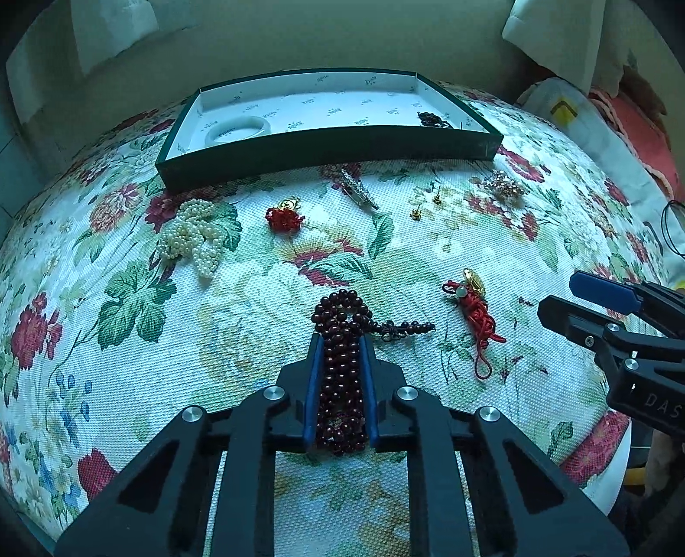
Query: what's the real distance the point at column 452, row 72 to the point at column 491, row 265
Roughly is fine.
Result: Looks like 69 centimeters.
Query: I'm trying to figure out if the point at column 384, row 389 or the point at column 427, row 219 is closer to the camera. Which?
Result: Looks like the point at column 384, row 389.
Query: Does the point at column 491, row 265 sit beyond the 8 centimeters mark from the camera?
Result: yes
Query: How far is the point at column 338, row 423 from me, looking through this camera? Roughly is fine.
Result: It's about 11 centimeters away.
